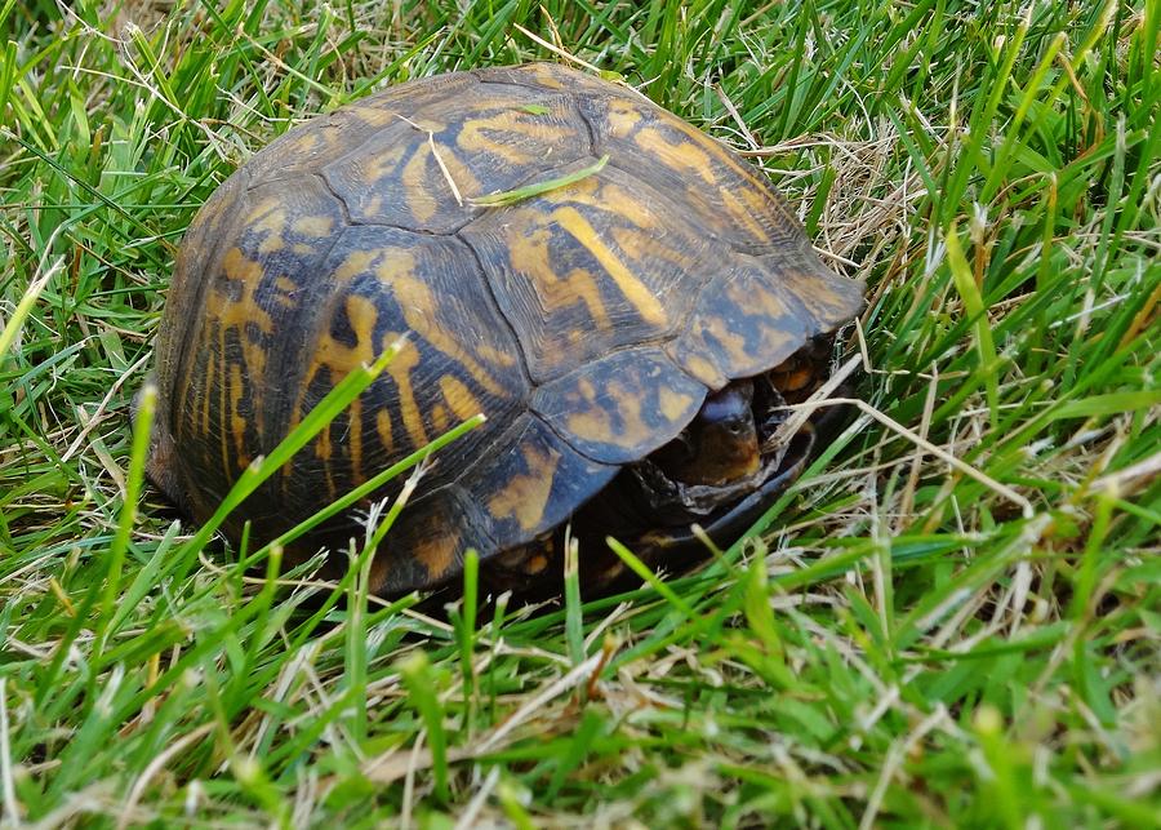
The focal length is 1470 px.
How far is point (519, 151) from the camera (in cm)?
27.1
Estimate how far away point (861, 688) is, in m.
0.209
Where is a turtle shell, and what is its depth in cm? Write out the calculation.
Pixel: (475, 307)
Opposite edges: (160, 390), (795, 225)
Size in the image = √((795 − 160)² + (390 − 225)²) = 656 px
True size ≈ 11.8 cm
Depth = focal length × true size / size in the image = 1470 × 11.8 / 656 = 26.4 cm
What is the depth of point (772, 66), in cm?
35.8
